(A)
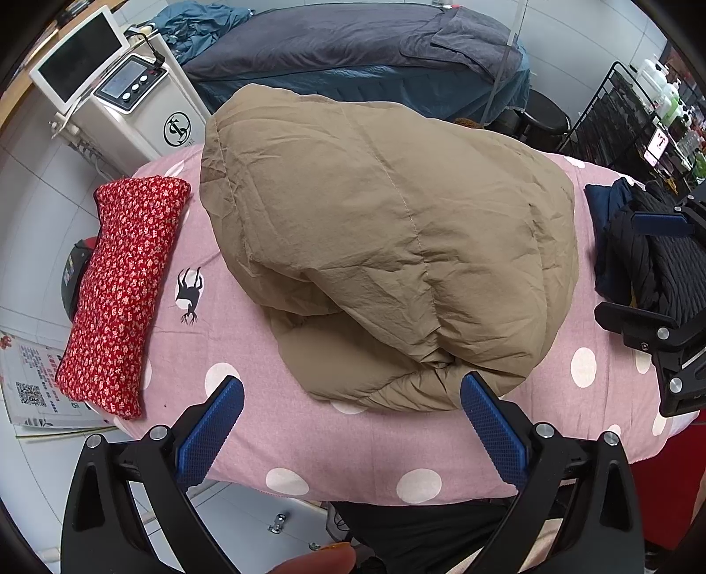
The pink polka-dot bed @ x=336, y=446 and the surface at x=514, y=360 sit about 25.9 centimetres from each other.
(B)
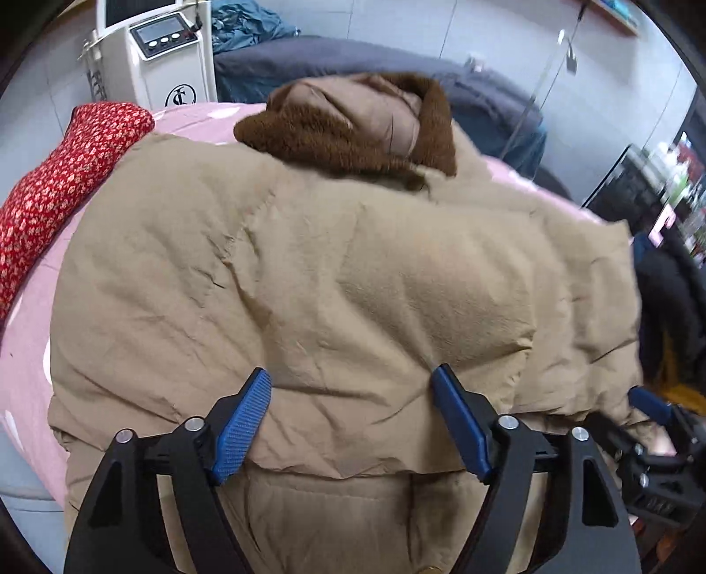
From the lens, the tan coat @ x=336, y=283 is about 12.0 centimetres away.
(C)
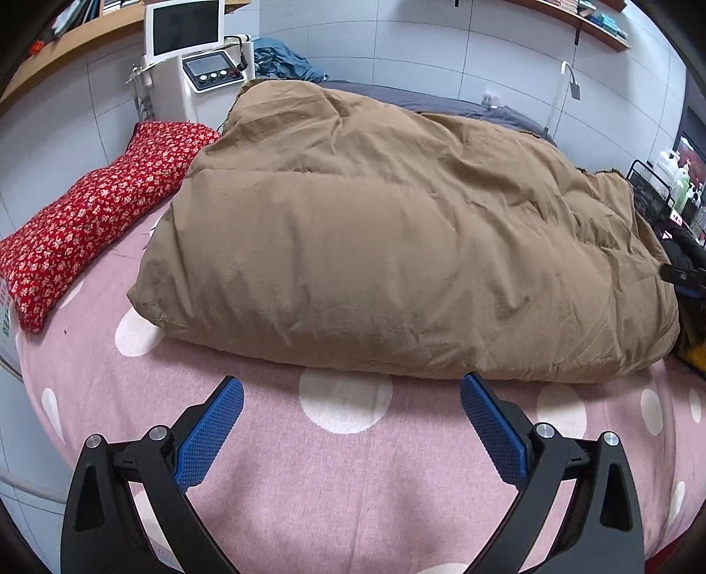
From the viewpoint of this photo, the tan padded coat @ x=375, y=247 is 13.4 centimetres away.
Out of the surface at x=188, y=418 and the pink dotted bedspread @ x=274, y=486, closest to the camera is the surface at x=188, y=418.
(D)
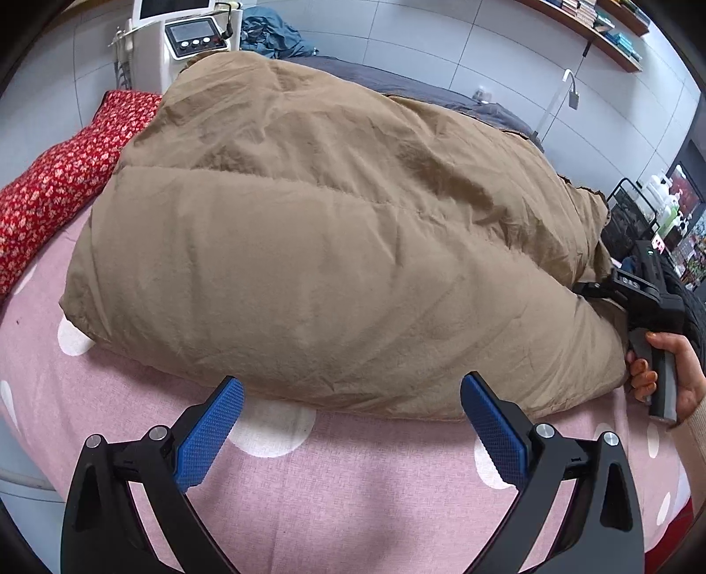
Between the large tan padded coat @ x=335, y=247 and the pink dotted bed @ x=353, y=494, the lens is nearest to the large tan padded coat.
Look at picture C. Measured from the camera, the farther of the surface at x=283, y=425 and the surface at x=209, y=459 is the surface at x=283, y=425.
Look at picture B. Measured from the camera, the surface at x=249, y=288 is 12.0 centimetres away.
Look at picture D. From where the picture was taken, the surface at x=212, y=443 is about 7.6 centimetres away.
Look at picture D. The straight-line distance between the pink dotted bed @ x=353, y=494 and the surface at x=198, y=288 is 16.0 centimetres.
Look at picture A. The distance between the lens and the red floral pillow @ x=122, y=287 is 32.2 centimetres.
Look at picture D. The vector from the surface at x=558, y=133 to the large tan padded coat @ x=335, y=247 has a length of 154.4 centimetres.
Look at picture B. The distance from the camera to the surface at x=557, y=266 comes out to 15.5 centimetres.
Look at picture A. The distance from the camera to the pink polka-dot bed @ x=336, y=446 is 32.1 centimetres.
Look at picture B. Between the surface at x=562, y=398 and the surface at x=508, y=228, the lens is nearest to the surface at x=562, y=398.
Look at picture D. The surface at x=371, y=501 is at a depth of 14.9 centimetres.
